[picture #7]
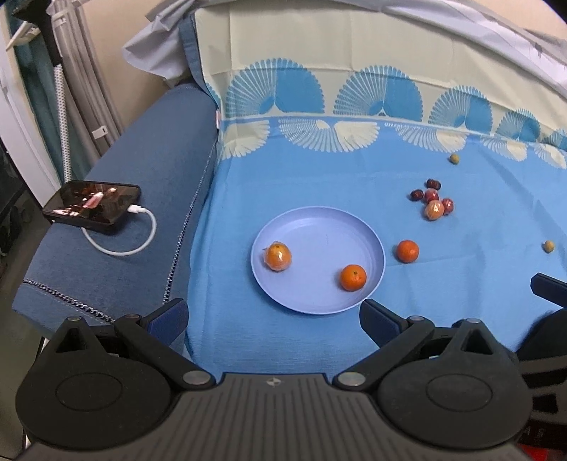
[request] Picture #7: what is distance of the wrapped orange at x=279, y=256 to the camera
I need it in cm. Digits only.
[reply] 37.3
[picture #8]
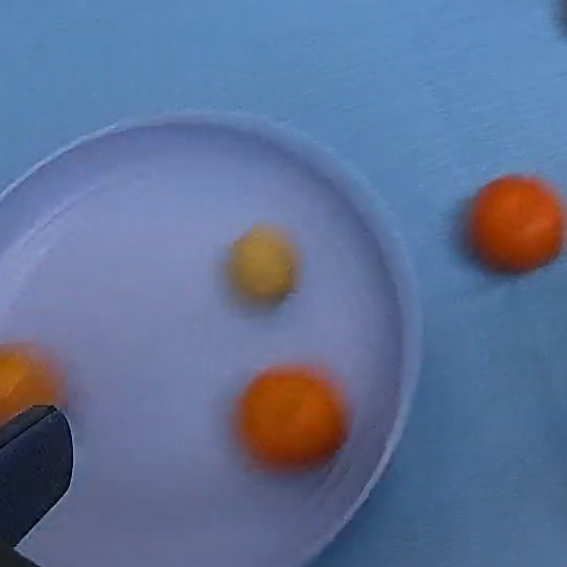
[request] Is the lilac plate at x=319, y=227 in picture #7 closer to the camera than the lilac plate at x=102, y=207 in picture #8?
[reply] no
